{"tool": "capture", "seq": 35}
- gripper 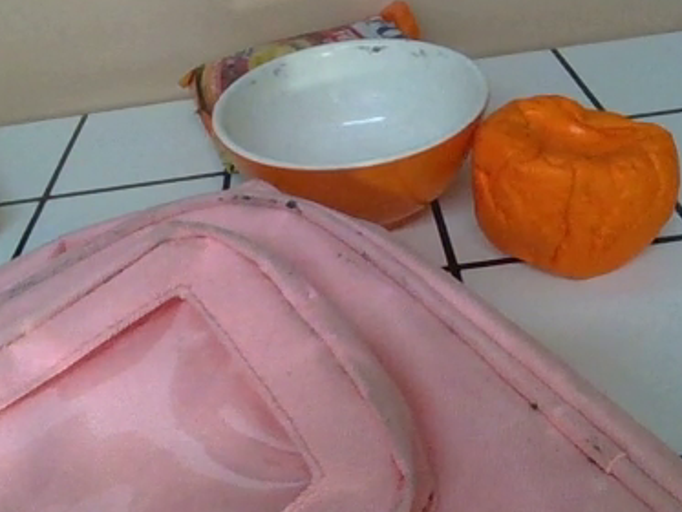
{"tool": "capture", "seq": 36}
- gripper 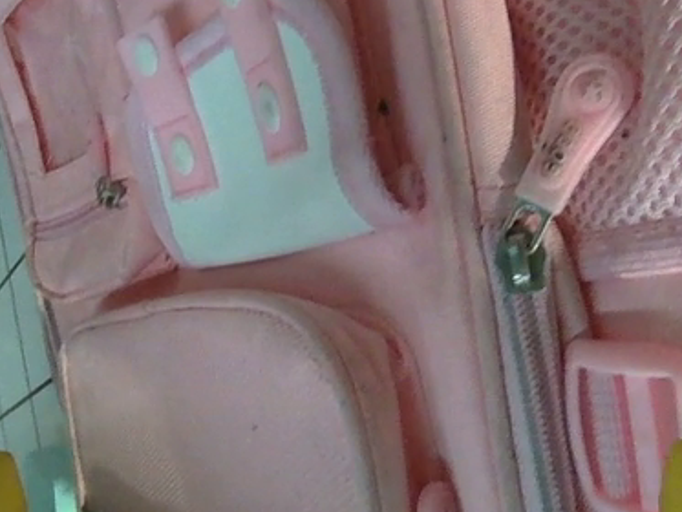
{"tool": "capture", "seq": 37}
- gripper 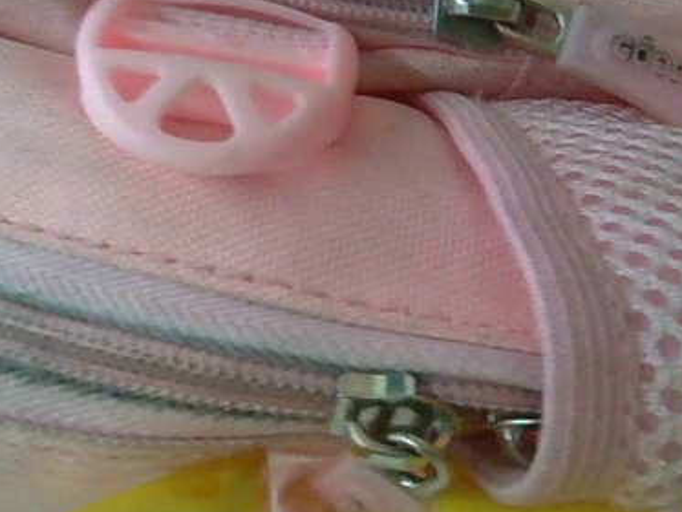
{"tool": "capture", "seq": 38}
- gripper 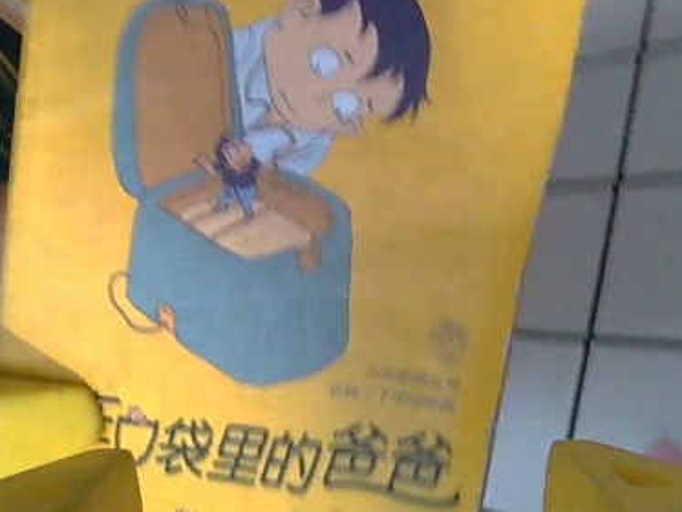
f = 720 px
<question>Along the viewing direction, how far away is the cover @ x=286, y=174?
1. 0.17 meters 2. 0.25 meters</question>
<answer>1</answer>
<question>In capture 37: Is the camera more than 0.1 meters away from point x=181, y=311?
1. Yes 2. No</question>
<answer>2</answer>
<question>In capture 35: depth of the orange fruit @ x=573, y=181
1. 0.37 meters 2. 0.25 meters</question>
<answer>2</answer>
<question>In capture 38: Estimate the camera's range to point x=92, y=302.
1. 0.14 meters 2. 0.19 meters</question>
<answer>2</answer>
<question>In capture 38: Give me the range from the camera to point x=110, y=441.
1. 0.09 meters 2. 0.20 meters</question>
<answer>2</answer>
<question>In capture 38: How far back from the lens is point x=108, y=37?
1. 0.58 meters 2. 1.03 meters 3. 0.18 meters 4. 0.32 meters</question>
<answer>3</answer>
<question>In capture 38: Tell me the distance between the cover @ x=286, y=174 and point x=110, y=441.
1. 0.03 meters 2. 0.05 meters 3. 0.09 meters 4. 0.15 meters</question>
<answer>3</answer>
